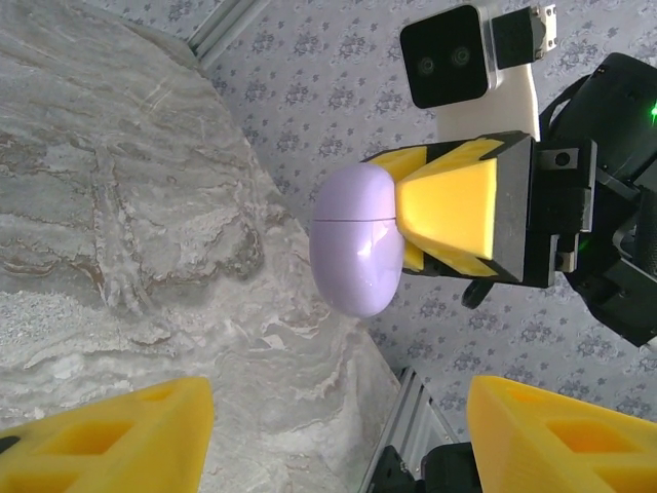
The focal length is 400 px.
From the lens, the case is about 11.5 centimetres away.
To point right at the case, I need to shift 0.4 centimetres to the right and 2.4 centimetres up.
